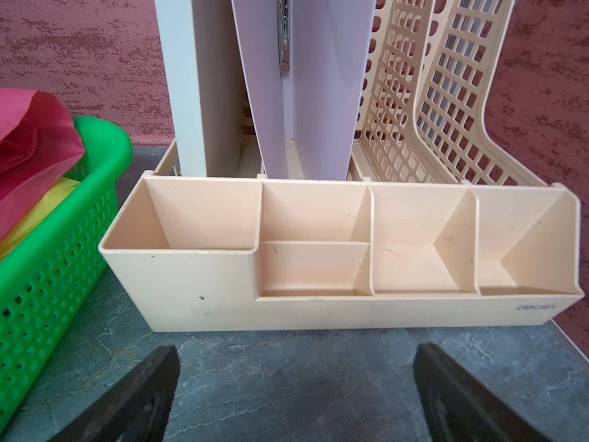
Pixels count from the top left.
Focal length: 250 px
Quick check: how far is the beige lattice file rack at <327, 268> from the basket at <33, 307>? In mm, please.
189 mm

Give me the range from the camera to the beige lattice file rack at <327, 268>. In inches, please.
7.9 in

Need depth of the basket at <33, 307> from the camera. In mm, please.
149 mm

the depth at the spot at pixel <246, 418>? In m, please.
0.164 m

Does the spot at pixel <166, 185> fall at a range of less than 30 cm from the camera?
yes

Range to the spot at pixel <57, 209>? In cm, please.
14.5 cm

